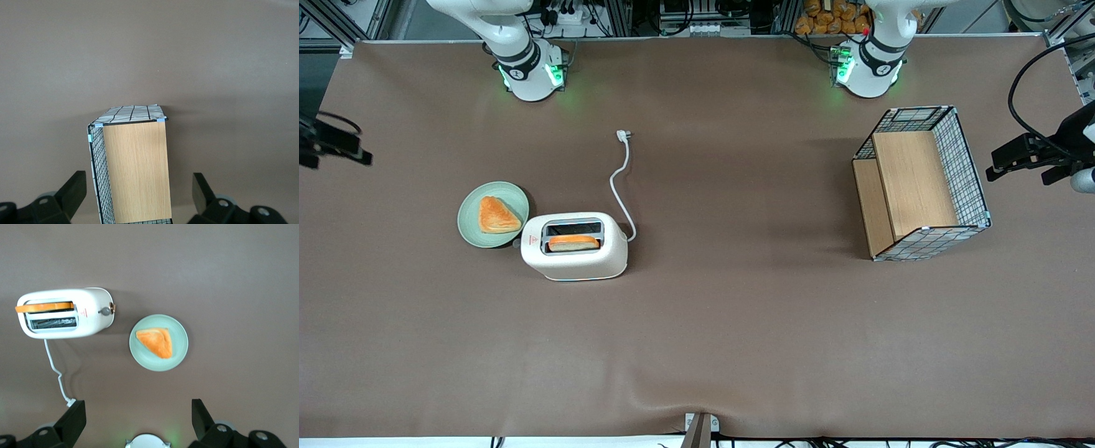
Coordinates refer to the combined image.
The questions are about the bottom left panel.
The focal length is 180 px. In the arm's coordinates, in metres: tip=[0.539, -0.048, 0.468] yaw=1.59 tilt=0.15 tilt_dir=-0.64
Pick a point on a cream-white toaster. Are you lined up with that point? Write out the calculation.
Cream-white toaster: pixel (65, 314)
Going straight down, the gripper lands at: (161, 318)
Offset right in the image ≈ -0.241 m
Offset up in the image ≈ 0.037 m
Image right, in the arm's axes = (cos(yaw), sin(yaw)) = (cos(1.59), sin(1.59)) = (-0.019, 1.000)
Image up, in the arm's axes = (-sin(yaw), cos(yaw)) = (-1.000, -0.019)
Move = offset right × image right + offset up × image up = -0.241 × (-0.019, 1.000) + 0.037 × (-1.000, -0.019) = (-0.032, -0.242) m
Goal = tip + move = (0.539, -0.048) + (-0.032, -0.242) = (0.507, -0.290) m
Distance to move = √((-0.032)² + (-0.242)²) = 0.244 m
Lined up (within 0.02 m)? 0.244 ≥ 0.02, so no
